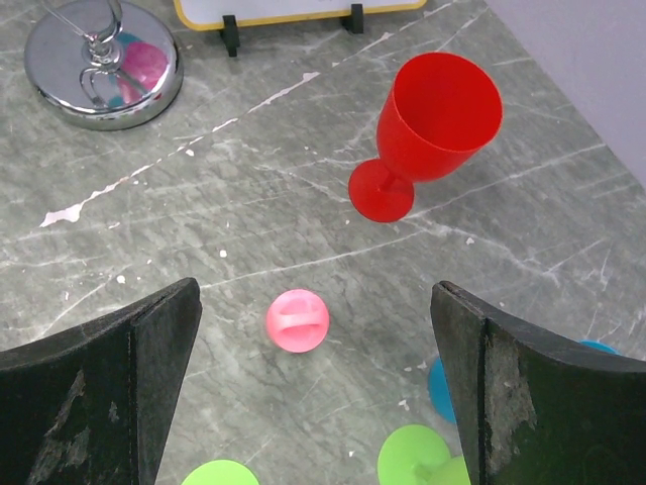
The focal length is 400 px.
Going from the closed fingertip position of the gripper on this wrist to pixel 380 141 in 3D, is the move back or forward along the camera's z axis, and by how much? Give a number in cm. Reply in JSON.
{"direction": "forward", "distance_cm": 17.1}

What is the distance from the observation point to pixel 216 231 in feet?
1.286

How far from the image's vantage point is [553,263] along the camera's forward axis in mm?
456

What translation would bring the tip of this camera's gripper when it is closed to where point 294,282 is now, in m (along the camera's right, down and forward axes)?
(-0.033, 0.025, 0.244)

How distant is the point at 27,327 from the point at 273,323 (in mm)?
241

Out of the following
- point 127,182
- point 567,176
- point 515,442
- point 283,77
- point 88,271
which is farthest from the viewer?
point 567,176

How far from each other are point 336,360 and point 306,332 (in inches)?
5.34

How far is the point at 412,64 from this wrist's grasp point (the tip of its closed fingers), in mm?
210

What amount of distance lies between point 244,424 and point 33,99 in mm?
377

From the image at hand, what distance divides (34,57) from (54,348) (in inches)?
16.85

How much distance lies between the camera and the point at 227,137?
0.419 m

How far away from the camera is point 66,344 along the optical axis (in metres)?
0.083

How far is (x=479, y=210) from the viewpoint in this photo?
454 millimetres

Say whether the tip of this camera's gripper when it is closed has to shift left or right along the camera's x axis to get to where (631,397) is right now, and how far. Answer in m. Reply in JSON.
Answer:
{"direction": "right", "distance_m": 0.044}

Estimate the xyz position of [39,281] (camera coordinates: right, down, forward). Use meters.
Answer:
(-0.260, 0.037, 0.351)

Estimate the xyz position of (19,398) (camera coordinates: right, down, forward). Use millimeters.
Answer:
(-48, 24, 60)

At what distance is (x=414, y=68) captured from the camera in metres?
0.294

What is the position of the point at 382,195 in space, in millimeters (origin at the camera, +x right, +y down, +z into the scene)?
(56, -48, 431)

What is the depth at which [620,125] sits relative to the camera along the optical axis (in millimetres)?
491

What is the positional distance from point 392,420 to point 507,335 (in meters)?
0.326

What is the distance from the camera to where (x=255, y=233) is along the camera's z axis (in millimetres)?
399

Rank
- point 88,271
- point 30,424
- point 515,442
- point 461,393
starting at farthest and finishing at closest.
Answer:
point 88,271 > point 461,393 > point 515,442 > point 30,424

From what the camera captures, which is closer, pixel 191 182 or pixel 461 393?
pixel 461 393

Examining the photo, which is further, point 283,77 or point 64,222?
point 283,77

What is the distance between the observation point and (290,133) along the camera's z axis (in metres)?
0.434

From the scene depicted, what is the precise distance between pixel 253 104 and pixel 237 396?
300 millimetres
